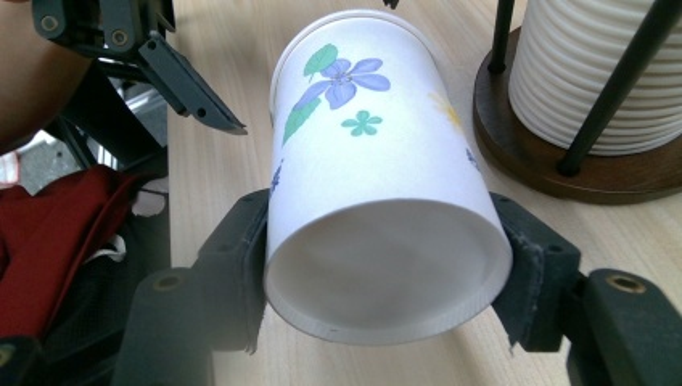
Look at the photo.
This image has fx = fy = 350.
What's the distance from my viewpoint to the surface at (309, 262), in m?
About 0.063 m from the camera.
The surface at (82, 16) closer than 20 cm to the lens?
Yep.
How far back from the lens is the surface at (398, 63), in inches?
I'd estimate 3.2 in.
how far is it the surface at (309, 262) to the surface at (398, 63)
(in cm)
roughly 5.1 cm
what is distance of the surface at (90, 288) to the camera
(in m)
About 0.249 m from the camera.
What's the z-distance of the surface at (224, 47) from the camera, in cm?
Somewhere near 26.3 cm.
